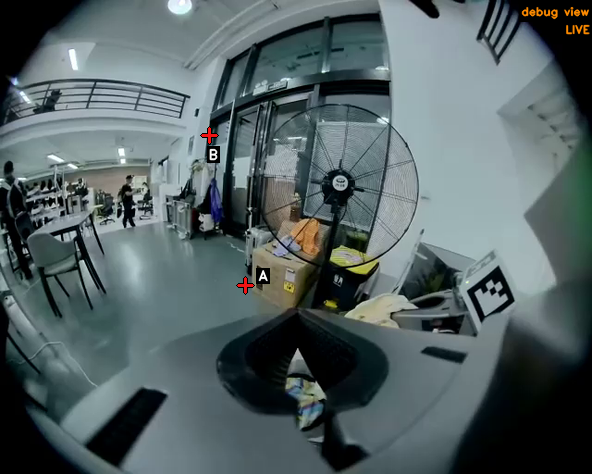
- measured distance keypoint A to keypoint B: 3.5 metres
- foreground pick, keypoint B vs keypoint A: keypoint A
